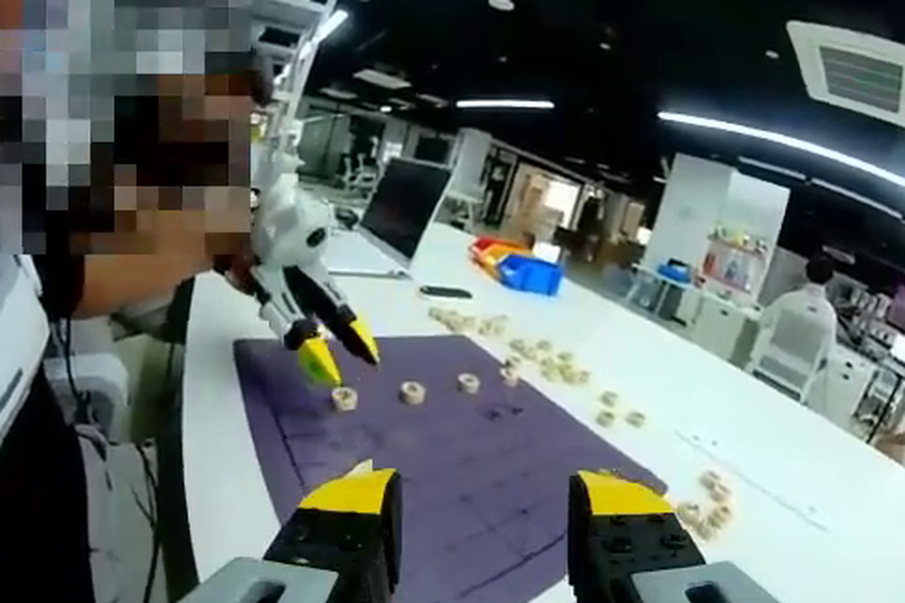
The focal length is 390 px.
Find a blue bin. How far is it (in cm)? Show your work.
Position in the image: (526, 273)
Endpoints: (498, 266), (558, 281)
Span in the image = √((558 − 498)² + (281 − 266)²) = 62 px
Actual span ≈ 17.6 cm
Distance from the camera = focal length × actual span / span in the image = 390 × 17.6 / 62 = 110.7 cm
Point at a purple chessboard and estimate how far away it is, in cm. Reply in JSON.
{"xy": [485, 461], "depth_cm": 34.8}
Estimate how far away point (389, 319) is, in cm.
60.6
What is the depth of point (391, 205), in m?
0.97
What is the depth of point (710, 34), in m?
1.92
